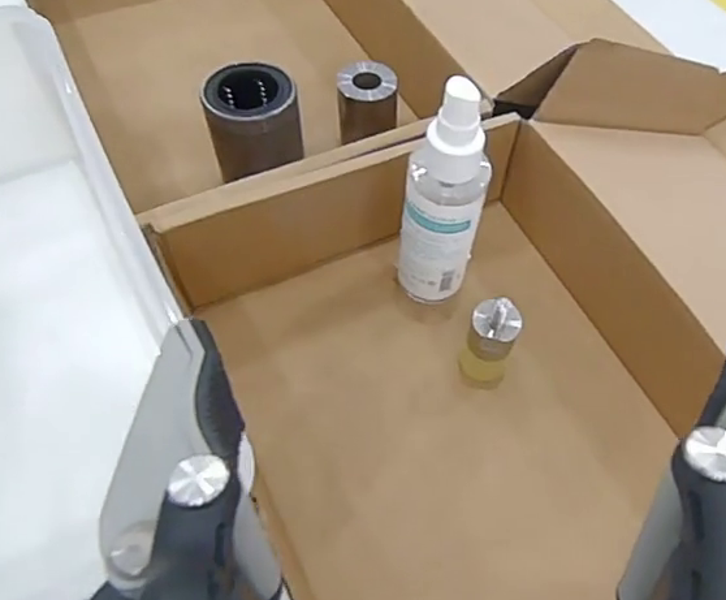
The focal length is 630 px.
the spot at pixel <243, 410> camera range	33.6 centimetres
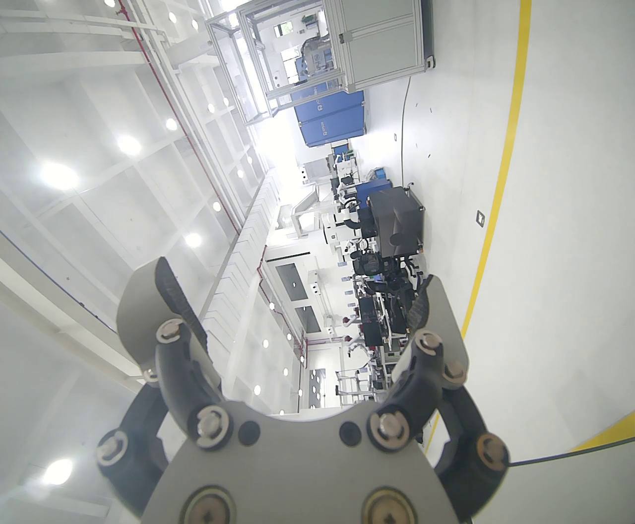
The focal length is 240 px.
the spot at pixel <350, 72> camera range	189.9 centimetres
